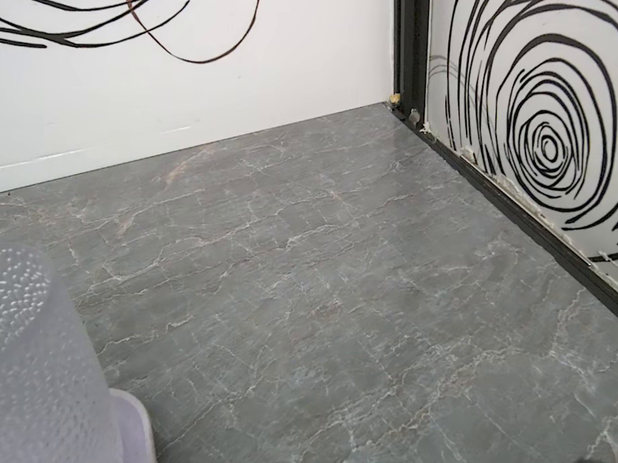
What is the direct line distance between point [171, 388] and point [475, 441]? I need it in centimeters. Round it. 16 centimeters
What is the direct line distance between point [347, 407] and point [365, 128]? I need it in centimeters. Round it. 29 centimeters
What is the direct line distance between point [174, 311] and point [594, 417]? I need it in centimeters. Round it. 24 centimeters
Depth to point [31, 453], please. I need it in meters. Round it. 0.16 meters
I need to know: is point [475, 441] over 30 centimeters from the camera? no
